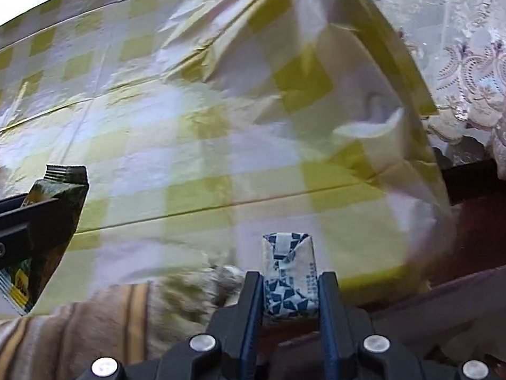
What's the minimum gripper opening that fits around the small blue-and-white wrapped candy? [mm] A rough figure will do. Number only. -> 20
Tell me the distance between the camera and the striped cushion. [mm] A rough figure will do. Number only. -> 115
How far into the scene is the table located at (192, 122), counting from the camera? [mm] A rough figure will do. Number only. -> 324
